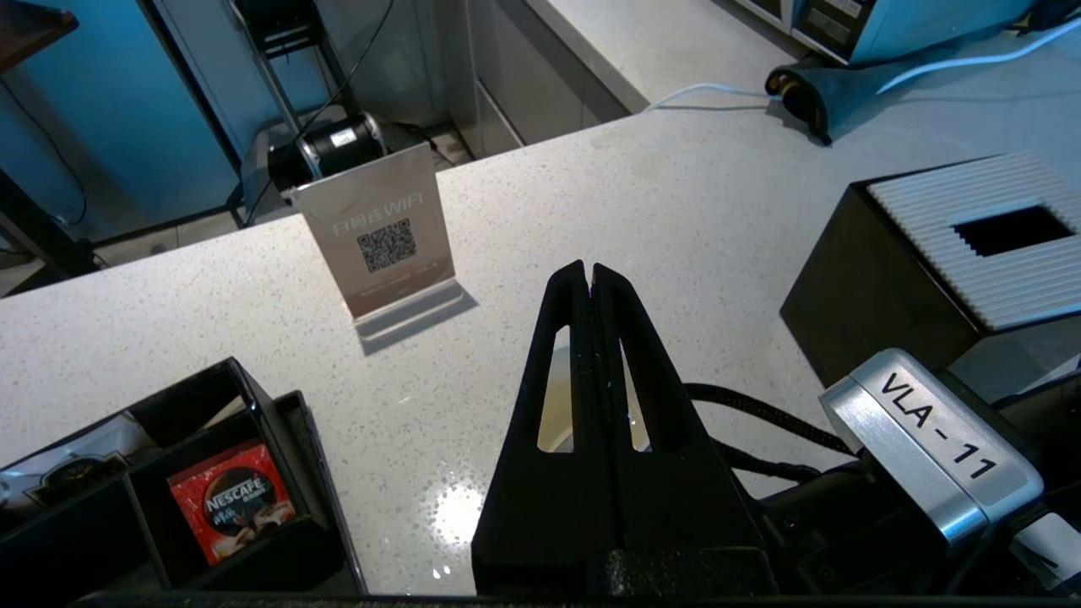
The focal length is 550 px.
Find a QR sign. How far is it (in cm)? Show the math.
Position in the image: (380, 241)
Edges: (363, 256), (414, 235)
Apparent span = √((414 - 363)² + (256 - 235)²) = 55 px
True span ≈ 4.4 cm
Depth = focal length × true span / apparent span = 550 × 4.4 / 55 = 44.0 cm
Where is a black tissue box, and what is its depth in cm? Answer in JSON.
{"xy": [971, 246], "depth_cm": 35.1}
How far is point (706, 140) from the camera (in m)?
0.66
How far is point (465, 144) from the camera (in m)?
1.88
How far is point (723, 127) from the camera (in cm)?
67.9
